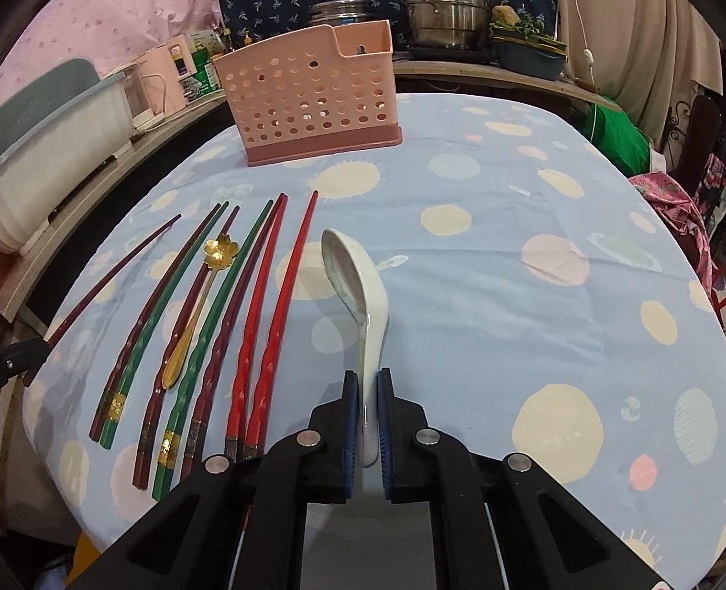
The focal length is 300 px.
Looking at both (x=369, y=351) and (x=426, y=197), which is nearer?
(x=369, y=351)

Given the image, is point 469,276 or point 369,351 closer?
point 369,351

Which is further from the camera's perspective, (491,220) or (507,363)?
(491,220)

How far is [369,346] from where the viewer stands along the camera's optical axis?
12.4 centimetres

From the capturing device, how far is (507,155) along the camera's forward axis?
0.25m

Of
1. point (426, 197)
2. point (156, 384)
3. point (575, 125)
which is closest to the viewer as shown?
point (156, 384)

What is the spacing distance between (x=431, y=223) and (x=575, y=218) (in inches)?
4.67

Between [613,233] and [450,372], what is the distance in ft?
0.60

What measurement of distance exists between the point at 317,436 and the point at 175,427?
0.10m

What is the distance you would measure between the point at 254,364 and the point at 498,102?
1.831ft

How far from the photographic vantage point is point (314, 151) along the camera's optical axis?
0.30 m

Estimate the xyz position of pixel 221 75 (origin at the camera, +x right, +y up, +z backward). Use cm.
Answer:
(-15.4, 24.0, -22.9)

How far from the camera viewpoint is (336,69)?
0.743 ft

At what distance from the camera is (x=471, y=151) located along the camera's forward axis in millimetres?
260

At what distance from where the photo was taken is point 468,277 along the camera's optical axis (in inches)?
6.26

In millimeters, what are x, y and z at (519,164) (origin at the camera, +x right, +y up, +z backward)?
(149, 127, -237)

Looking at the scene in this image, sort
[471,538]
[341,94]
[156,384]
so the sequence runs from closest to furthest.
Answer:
[471,538] < [156,384] < [341,94]

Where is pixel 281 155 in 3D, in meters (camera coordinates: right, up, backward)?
(-0.093, 0.160, -0.305)

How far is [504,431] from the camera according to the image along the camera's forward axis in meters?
0.10

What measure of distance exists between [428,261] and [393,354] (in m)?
0.06

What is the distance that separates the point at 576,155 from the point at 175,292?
1.423ft

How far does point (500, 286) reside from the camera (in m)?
0.15

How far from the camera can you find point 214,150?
41.1 cm
